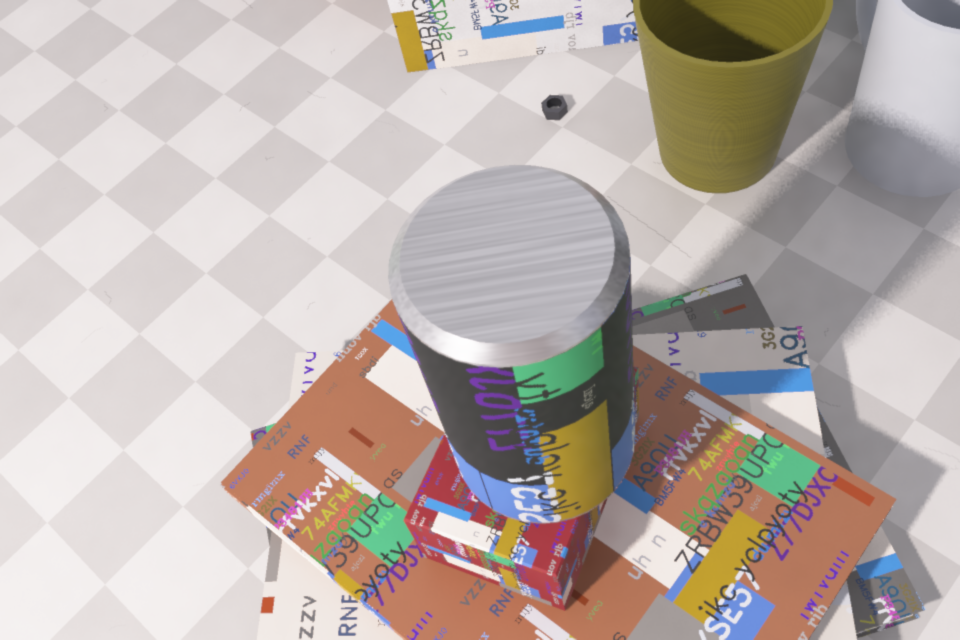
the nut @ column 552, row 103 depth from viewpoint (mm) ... 565
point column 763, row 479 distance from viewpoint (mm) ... 396
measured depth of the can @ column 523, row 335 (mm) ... 254
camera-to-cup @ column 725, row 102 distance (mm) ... 449
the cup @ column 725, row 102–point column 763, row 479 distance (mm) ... 169
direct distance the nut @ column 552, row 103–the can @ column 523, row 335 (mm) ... 337
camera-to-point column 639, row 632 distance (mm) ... 372
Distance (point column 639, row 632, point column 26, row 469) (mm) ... 308
